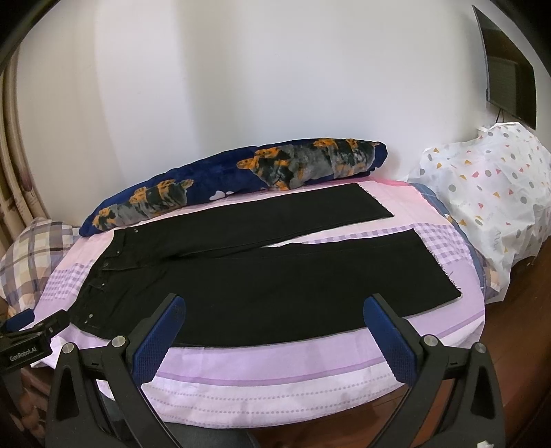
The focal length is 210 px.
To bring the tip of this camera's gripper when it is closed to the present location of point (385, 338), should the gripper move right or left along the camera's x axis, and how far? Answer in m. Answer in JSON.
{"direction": "right", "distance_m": 0.049}

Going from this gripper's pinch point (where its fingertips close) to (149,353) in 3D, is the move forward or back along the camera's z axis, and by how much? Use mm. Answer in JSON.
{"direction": "back", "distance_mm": 64}

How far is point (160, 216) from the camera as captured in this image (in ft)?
1.961

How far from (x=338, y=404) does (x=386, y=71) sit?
904mm

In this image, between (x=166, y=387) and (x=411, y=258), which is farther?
(x=411, y=258)

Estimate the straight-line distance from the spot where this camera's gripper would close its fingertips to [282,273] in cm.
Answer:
23.2

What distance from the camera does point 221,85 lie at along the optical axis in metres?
0.538

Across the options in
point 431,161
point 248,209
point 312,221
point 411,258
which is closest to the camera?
point 411,258

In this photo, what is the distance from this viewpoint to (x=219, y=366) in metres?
0.237

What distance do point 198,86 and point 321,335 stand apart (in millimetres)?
731

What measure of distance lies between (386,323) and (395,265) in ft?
1.005

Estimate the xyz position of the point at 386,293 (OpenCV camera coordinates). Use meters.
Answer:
(0.176, 0.095, 0.294)

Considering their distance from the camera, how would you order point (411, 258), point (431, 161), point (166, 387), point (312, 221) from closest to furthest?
point (166, 387)
point (411, 258)
point (312, 221)
point (431, 161)

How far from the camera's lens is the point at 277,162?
1.862 ft

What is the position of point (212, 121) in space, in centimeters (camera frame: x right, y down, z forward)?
(-20.5, -36.4, 60.4)

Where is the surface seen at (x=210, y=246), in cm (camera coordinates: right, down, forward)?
(-13.8, 2.8, 43.9)

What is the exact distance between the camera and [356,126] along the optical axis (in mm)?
641

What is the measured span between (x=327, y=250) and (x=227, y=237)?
21.5 cm

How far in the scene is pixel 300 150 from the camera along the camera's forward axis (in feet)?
1.859

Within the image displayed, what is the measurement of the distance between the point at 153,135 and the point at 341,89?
0.662m

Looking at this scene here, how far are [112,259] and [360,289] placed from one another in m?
0.577

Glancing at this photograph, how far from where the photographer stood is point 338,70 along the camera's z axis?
20.61 inches

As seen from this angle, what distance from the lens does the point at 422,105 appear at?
57.8 centimetres

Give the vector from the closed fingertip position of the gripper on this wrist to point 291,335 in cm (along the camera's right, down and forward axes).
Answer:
(2.1, 10.3, 13.8)

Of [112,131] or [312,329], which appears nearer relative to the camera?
[312,329]

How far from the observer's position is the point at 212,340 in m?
0.269

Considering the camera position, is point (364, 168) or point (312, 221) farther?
point (364, 168)
